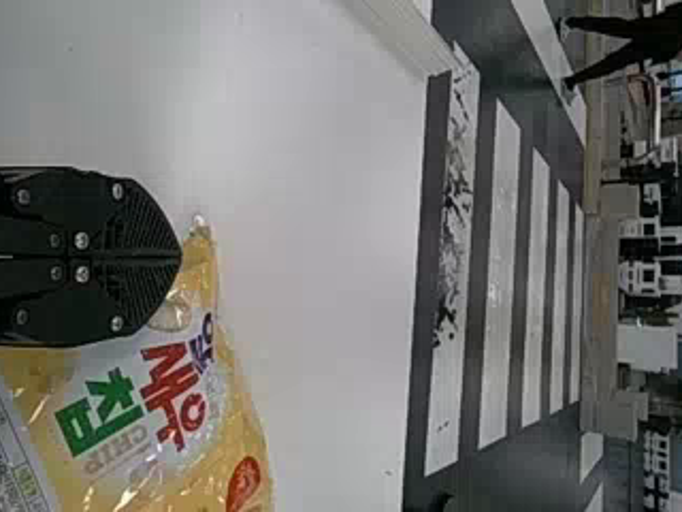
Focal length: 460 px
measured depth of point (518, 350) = 353 cm
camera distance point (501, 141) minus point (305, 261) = 282 cm
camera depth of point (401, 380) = 48 cm
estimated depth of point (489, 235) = 297 cm
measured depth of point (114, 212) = 19 cm
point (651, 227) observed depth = 785 cm
